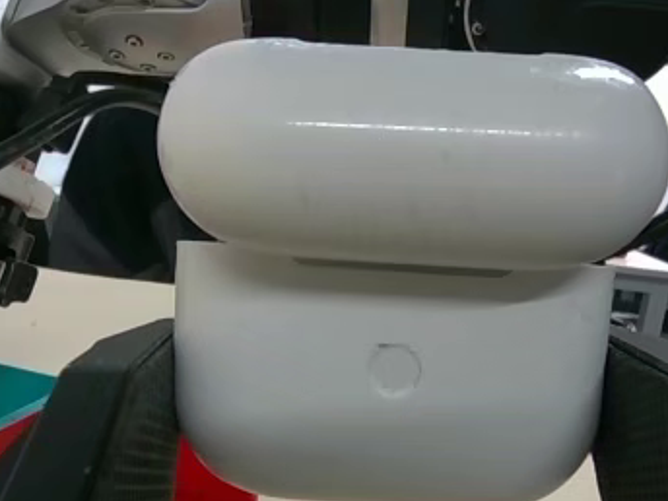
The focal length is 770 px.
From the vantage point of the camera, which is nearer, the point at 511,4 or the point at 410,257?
the point at 410,257

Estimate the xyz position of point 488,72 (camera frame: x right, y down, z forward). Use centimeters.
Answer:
(1.6, -1.8, 8.0)

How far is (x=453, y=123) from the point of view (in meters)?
0.076

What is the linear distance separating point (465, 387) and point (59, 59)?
22.8cm

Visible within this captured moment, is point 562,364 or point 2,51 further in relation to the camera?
point 2,51

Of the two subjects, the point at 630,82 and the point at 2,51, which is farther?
the point at 2,51

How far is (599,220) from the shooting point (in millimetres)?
76

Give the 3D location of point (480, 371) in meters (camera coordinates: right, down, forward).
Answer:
(0.016, 0.013, 0.084)

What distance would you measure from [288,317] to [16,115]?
223 millimetres

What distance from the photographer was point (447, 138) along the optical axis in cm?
7.6

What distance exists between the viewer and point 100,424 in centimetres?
6.9

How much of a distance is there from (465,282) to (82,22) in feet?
0.680

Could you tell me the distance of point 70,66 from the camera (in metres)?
0.270

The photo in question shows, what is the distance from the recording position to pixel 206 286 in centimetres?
8.7

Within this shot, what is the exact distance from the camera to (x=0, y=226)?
27.3cm

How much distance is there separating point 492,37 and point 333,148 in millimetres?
182

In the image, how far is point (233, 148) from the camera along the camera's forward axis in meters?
0.077

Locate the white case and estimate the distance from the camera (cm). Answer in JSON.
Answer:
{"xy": [400, 334], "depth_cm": 8.5}
